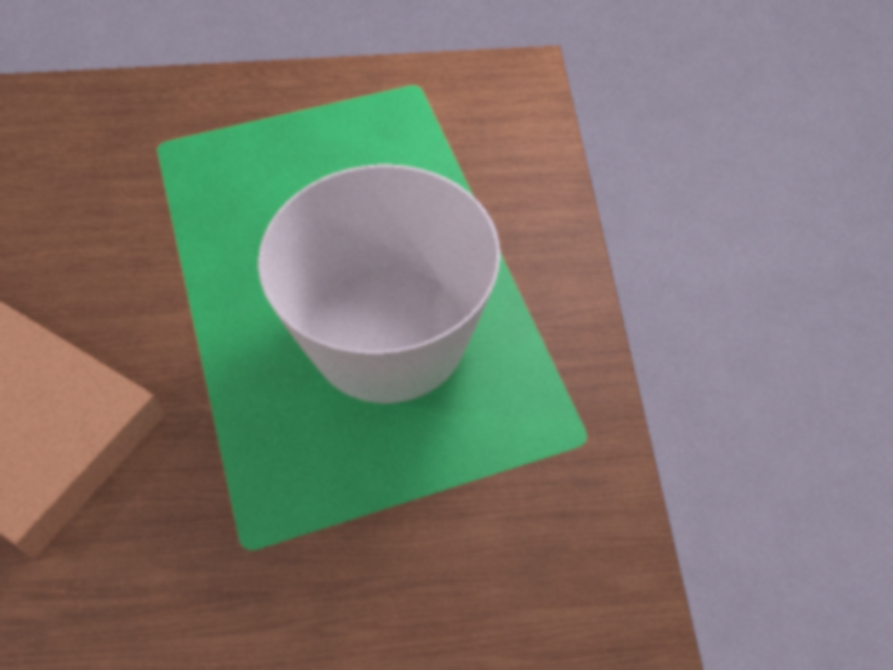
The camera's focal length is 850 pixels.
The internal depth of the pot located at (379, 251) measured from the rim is 10.2 cm.
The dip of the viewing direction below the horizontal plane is 56°.
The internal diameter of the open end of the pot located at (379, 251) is 17.0 cm.
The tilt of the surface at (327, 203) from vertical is 11°.
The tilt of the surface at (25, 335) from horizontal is 0°.
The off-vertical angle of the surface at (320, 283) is 13°.
